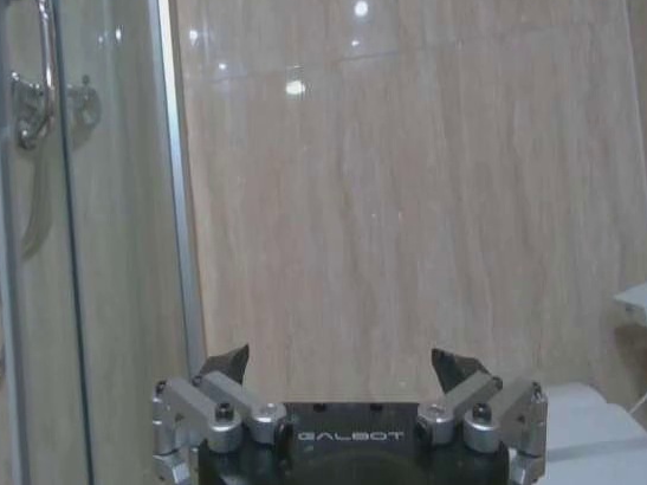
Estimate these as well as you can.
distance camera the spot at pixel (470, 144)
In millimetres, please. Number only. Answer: 883
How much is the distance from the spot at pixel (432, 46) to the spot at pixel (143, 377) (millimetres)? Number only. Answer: 797
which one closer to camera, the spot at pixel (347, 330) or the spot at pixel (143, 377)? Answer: spot at pixel (143, 377)
